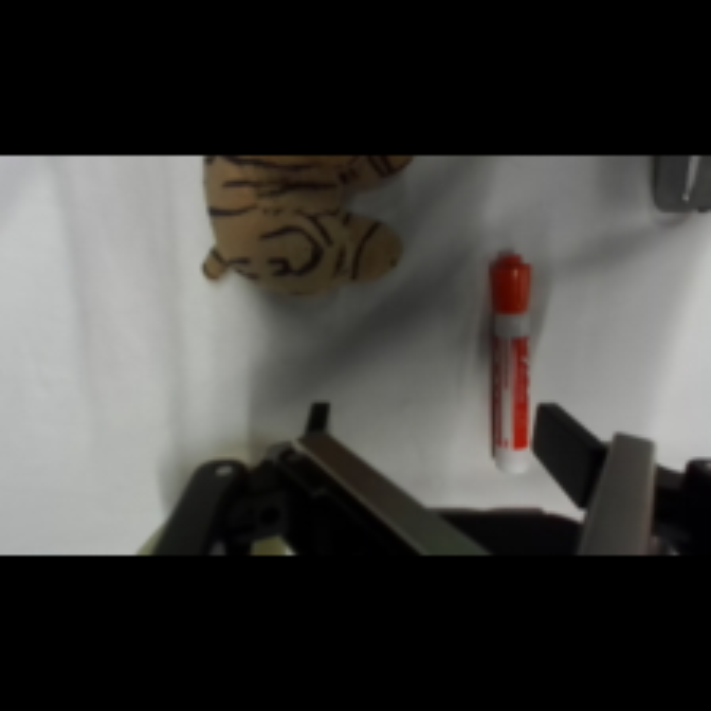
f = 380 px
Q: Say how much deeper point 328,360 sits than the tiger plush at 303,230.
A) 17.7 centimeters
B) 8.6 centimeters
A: B
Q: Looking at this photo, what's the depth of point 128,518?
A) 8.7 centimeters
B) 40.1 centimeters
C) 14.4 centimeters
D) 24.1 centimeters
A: D
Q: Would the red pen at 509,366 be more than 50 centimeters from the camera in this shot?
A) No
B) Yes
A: A
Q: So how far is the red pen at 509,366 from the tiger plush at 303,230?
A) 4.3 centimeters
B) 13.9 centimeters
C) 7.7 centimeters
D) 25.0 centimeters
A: B
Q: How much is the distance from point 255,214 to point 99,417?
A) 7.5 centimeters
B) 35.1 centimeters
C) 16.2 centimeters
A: C
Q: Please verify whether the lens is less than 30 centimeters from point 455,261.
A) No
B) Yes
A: B
